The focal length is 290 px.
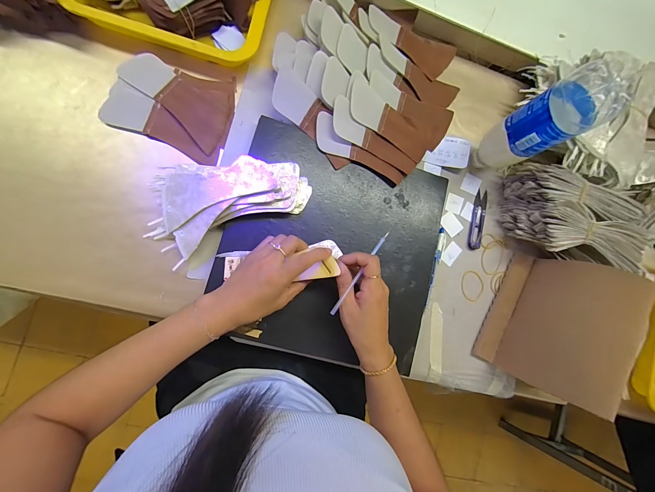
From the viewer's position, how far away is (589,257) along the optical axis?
45.5 cm

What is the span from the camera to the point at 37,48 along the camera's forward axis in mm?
386

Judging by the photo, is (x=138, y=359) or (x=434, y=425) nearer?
(x=138, y=359)

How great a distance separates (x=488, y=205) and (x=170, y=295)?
508mm

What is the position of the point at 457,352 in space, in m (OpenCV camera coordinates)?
(0.205, 0.167, 0.455)

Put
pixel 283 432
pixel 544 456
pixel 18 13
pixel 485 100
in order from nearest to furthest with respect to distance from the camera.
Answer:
pixel 283 432 < pixel 18 13 < pixel 485 100 < pixel 544 456

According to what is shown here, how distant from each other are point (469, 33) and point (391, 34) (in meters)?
0.13

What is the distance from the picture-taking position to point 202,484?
182mm

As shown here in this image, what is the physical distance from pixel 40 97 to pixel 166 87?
0.533 feet

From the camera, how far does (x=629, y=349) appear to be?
357 millimetres

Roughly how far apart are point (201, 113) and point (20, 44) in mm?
244

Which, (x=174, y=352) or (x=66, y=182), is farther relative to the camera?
(x=66, y=182)

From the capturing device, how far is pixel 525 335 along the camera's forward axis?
0.44m

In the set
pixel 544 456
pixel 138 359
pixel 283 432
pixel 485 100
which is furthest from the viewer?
pixel 544 456

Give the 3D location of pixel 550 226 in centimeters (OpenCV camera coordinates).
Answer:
(31.5, -2.7, 40.9)

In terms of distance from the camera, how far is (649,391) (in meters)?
0.48

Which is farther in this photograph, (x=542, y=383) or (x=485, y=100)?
(x=485, y=100)

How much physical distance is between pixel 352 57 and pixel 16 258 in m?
0.52

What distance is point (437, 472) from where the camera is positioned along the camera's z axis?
35.5 cm

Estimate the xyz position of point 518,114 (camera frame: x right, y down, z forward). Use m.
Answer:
(0.244, -0.168, 0.370)

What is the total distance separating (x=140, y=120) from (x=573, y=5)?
2.410ft

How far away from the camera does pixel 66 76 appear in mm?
389

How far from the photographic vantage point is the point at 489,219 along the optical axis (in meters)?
0.48
